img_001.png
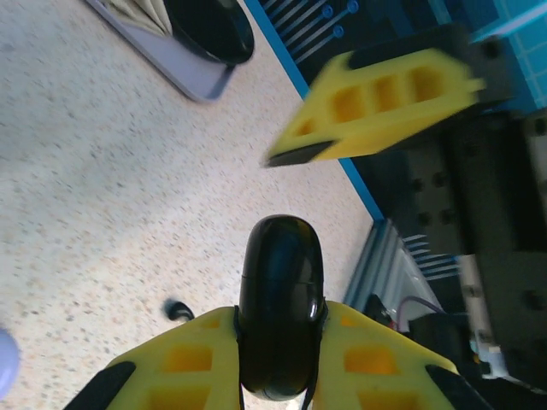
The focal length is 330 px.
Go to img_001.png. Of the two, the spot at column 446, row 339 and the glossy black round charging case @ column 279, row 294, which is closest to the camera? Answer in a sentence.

Between the spot at column 446, row 339 and the glossy black round charging case @ column 279, row 294, the lens is nearest to the glossy black round charging case @ column 279, row 294.

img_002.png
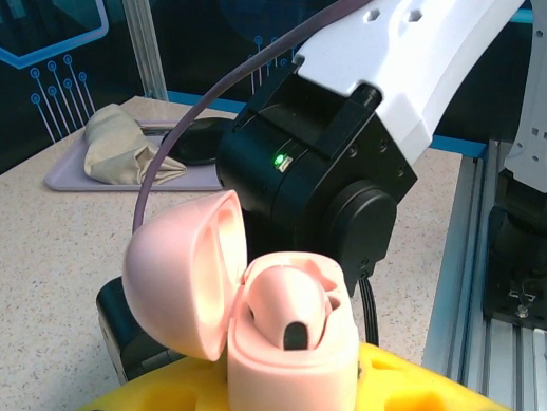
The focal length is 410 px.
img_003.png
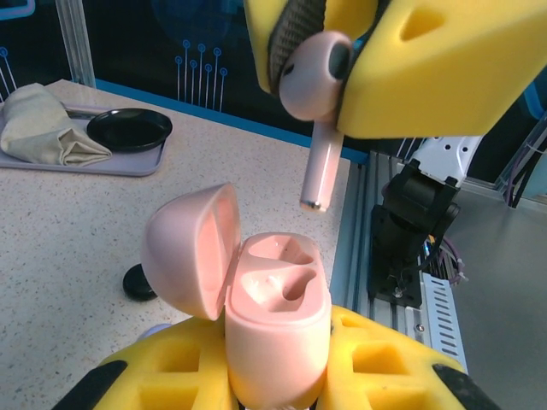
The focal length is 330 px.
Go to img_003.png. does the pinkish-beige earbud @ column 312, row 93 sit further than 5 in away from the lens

No

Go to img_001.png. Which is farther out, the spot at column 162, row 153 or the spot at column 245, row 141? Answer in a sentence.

Comparing the spot at column 162, row 153 with the spot at column 245, row 141, the object at greater depth is the spot at column 245, row 141.

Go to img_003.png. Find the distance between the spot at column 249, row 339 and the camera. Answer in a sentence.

The distance between the lens and the spot at column 249, row 339 is 2.2 in.

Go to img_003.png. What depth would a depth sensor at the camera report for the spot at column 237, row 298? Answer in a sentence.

As far as I can tell, the spot at column 237, row 298 is 2.4 in from the camera.

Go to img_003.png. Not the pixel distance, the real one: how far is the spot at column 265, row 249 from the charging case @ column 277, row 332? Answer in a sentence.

In the real scene, the spot at column 265, row 249 and the charging case @ column 277, row 332 are separated by 1.4 in, point to point.

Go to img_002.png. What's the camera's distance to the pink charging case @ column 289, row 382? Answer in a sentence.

The camera is separated from the pink charging case @ column 289, row 382 by 2.1 in.

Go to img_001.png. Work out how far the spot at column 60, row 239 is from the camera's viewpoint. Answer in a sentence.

In camera coordinates, the spot at column 60, row 239 has a depth of 9.3 in.

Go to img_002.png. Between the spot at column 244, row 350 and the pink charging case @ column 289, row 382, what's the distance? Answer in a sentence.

In the real scene, the spot at column 244, row 350 and the pink charging case @ column 289, row 382 are separated by 0.3 in, point to point.

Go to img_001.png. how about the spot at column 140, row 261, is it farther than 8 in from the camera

Yes

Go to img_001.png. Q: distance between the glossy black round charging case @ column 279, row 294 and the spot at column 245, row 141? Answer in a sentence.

distance from the glossy black round charging case @ column 279, row 294 to the spot at column 245, row 141 is roughly 14.6 in

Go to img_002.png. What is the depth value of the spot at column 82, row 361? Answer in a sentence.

In camera coordinates, the spot at column 82, row 361 has a depth of 16.2 in.

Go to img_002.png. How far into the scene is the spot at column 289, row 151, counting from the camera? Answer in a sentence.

The spot at column 289, row 151 appears at a camera distance of 6.7 in.

